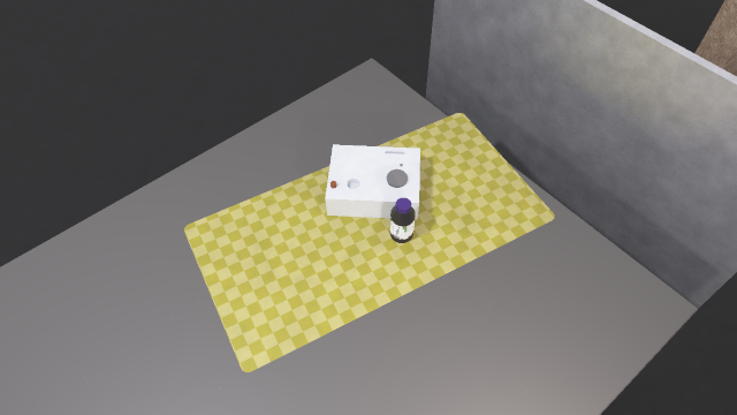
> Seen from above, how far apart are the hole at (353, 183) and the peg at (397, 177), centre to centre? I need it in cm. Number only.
9
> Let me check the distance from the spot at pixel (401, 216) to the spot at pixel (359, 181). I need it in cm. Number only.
14
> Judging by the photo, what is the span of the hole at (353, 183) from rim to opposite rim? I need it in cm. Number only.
3
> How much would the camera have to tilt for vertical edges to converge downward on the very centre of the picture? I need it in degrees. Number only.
36
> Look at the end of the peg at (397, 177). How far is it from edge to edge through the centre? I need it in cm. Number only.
4
